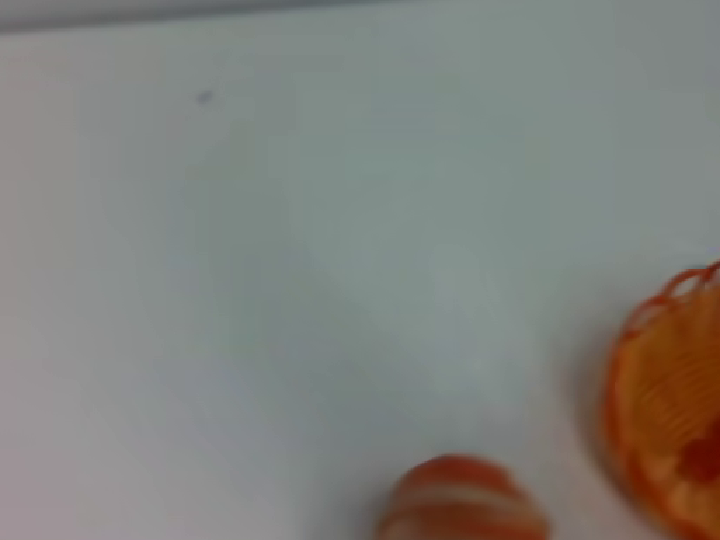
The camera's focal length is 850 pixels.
How do the white table at (246,303) and the bread at (463,528) compare, which is closer to the camera? -> bread
Where along the depth axis is the spot at (272,413), counting from the camera? Give it in cm. A rough figure will do. -> 33
How far is the spot at (435,11) from where the picture was taken? Give it in cm. A rough figure will do. -> 56
